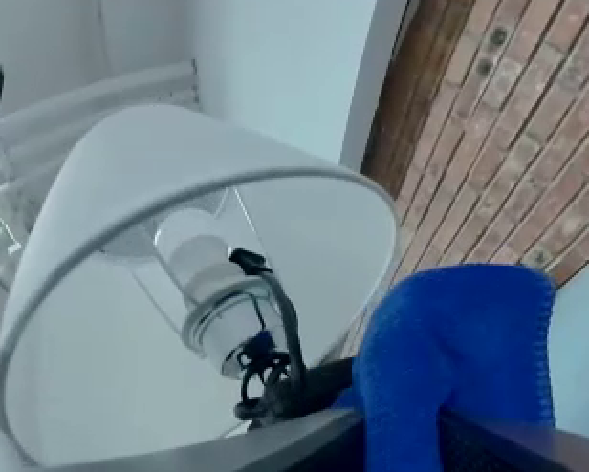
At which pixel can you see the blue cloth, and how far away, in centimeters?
(454, 337), 9.2 centimeters

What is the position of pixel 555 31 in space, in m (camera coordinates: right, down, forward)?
(0.437, -0.415, 0.339)

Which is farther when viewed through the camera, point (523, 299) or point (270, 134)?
point (270, 134)

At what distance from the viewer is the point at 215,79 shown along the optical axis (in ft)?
4.945

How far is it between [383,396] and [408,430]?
0.016 meters

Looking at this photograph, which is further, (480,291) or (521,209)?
(521,209)

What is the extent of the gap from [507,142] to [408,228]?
43.5 centimetres

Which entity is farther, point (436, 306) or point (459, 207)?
point (459, 207)

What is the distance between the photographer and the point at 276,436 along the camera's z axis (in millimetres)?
78

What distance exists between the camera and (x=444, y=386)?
86 millimetres

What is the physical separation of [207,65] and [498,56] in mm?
1502

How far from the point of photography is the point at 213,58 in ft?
4.720

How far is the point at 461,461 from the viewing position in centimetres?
6.6

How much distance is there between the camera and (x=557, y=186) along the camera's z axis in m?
0.433

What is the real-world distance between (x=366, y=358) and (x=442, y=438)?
42mm

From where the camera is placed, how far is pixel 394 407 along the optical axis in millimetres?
88

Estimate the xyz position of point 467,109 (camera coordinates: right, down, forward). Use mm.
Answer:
(378, -311, 569)

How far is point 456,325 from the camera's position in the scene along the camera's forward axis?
9.4cm
